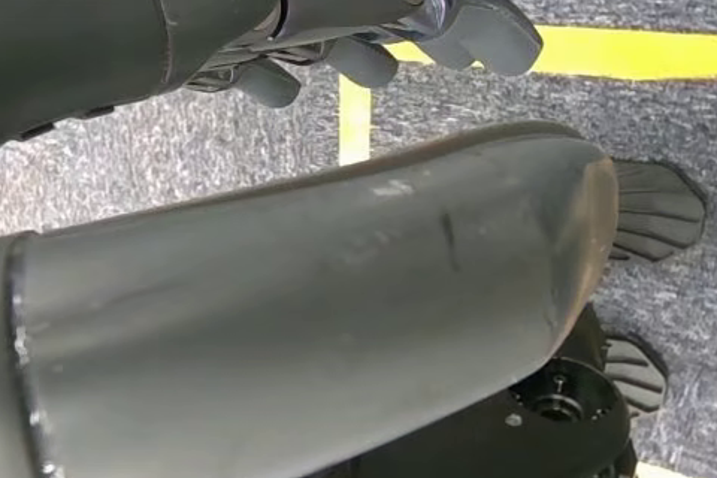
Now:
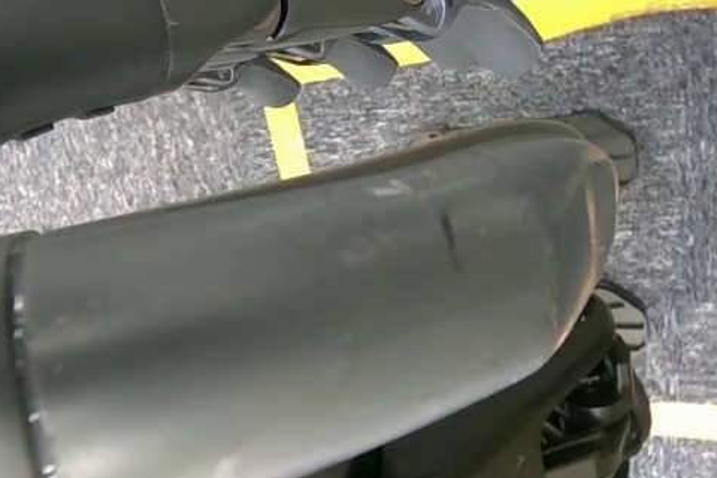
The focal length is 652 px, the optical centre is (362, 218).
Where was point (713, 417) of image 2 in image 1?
out of view
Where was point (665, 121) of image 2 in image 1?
out of view
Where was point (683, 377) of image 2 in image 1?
[687, 450]
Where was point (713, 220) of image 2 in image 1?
out of view
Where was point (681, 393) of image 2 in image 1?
[681, 465]
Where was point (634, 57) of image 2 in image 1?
out of view
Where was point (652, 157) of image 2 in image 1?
out of view
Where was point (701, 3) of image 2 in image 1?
out of view
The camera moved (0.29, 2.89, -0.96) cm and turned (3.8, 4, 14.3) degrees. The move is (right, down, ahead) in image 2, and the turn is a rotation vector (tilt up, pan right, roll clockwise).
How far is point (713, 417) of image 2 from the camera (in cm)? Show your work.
In image 1: out of view, so can't triangulate
Depth by eye ≈ 64.8 cm
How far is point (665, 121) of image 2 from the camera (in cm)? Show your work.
In image 1: out of view, so can't triangulate
Depth by eye ≈ 56.6 cm
